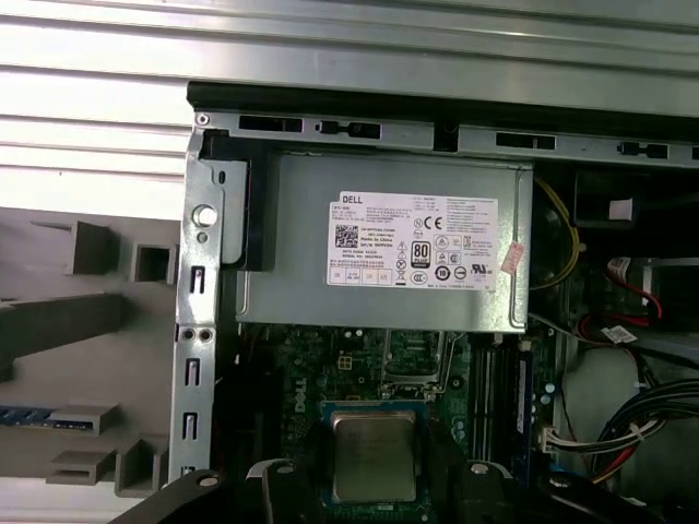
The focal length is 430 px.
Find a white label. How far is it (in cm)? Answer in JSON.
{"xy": [389, 240], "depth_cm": 19.6}
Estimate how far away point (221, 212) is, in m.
0.179
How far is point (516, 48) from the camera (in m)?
0.365
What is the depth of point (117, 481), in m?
0.298
